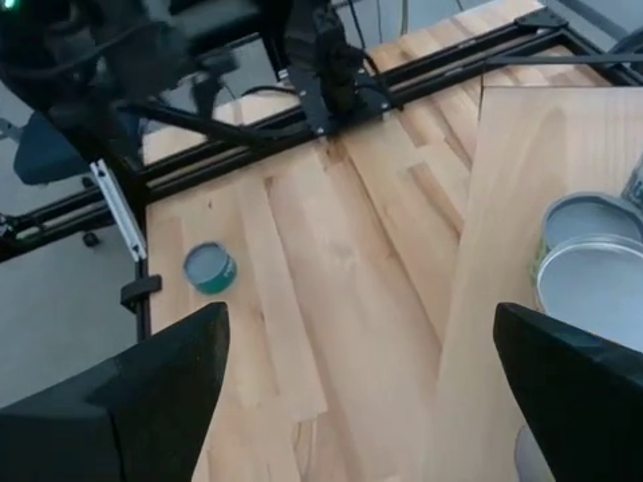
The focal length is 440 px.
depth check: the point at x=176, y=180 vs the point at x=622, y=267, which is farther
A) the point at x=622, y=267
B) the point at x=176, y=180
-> B) the point at x=176, y=180
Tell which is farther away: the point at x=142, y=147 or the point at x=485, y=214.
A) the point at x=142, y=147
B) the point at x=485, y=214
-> A) the point at x=142, y=147
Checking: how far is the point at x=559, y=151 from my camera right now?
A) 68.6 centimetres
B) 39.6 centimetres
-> B) 39.6 centimetres
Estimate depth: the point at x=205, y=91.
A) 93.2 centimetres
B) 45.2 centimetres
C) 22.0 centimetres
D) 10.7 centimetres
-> B) 45.2 centimetres
